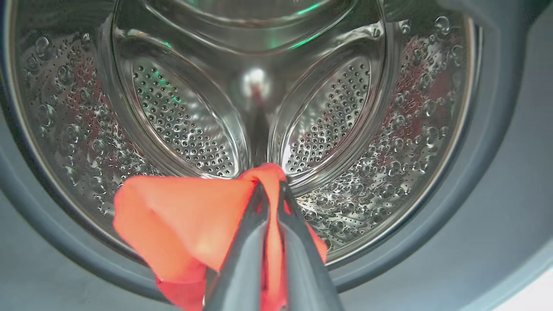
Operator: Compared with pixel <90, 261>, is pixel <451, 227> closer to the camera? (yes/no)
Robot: Yes.
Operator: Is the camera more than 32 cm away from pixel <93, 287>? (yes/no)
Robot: No.
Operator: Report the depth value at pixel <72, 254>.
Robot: 14.5 cm.
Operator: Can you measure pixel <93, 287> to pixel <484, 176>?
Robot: 24.3 cm.
